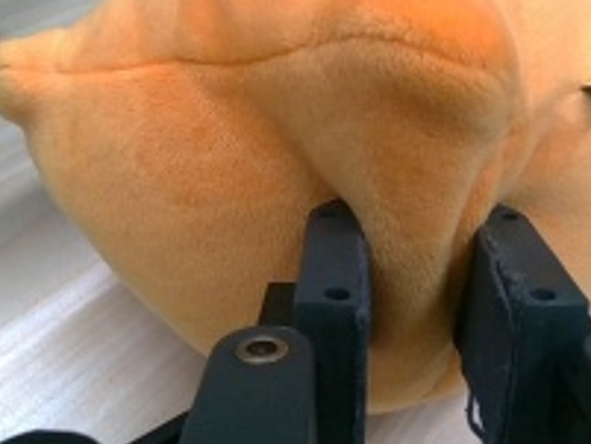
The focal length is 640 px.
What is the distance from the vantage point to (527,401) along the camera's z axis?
0.243 ft

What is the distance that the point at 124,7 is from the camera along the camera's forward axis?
0.334 feet

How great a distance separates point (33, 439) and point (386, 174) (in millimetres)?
51

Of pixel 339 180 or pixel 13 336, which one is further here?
pixel 13 336

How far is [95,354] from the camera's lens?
16.2 cm

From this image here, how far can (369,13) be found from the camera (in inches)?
3.12

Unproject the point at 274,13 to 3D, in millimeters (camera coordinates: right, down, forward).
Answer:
(-3, -29, 89)

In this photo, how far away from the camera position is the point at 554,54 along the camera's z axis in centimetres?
8.9

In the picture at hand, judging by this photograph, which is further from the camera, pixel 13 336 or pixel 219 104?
pixel 13 336

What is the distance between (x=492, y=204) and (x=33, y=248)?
5.21 inches

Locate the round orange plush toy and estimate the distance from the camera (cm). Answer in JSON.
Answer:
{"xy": [354, 116], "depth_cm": 8.4}

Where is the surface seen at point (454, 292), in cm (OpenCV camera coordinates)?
(2.4, 1.1, 9.6)

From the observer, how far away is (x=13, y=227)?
0.183 meters

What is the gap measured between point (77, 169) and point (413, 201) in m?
0.056

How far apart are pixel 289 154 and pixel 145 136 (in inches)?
0.90

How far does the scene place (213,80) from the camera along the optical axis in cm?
9.5

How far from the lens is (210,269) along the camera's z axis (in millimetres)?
106

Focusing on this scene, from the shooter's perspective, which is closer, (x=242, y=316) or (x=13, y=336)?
(x=242, y=316)
